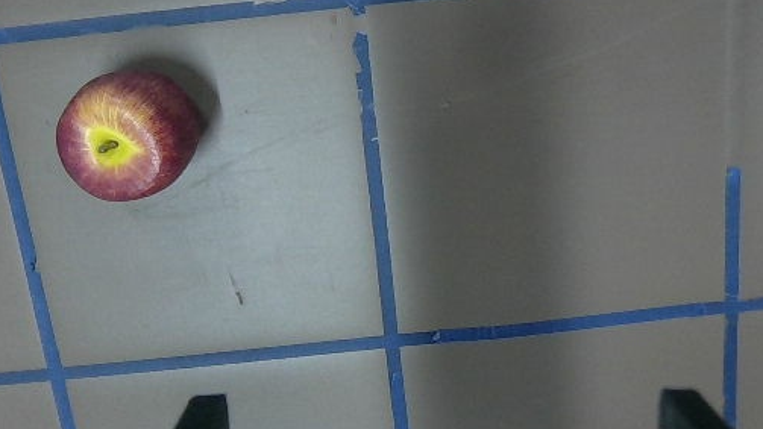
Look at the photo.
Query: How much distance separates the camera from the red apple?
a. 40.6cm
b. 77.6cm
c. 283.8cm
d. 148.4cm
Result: a
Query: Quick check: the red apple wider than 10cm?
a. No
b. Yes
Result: a
